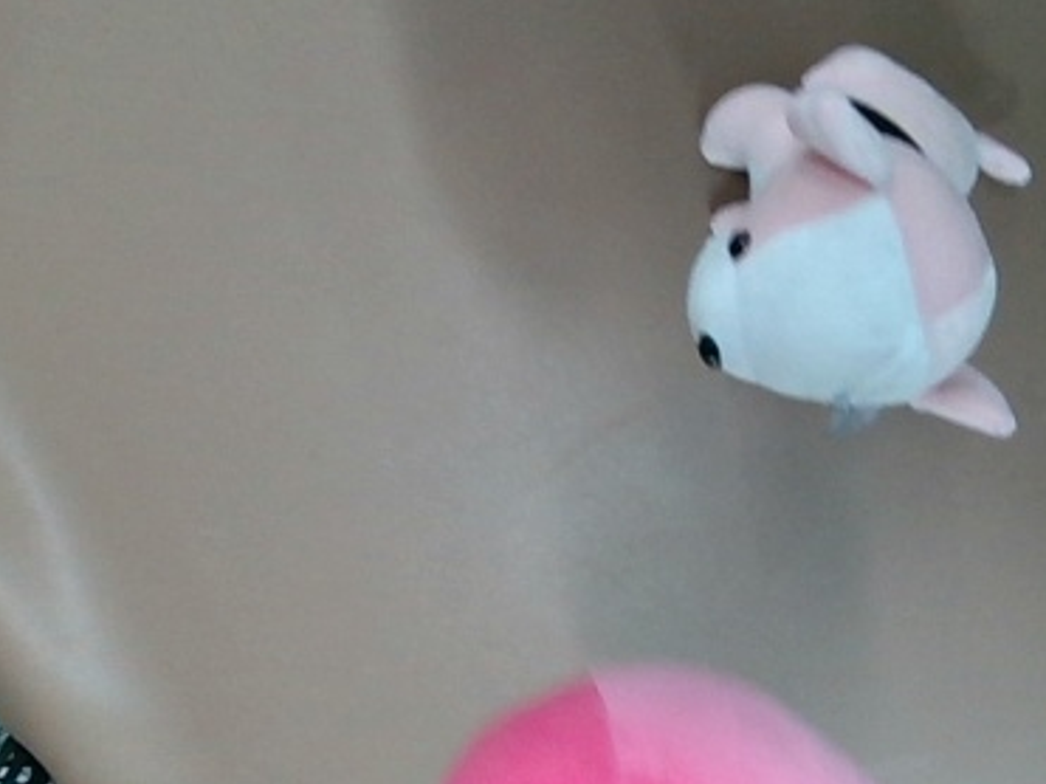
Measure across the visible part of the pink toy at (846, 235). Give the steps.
Physical span ≈ 10.4 cm
Endpoints: (711, 225), (986, 246)
Apparent span = √((986 − 711)² + (246 − 225)²) = 276 px
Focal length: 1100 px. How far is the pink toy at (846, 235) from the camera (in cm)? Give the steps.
Distance from the camera = focal length × physical span / apparent span = 1100 × 10.4 / 276 = 41.4 cm
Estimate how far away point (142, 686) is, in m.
0.703
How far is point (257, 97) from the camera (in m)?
0.500
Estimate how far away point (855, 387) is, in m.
0.420
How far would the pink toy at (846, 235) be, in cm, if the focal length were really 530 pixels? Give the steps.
Distance from the camera = focal length × physical span / apparent span = 530 × 10.4 / 276 = 20.0 cm
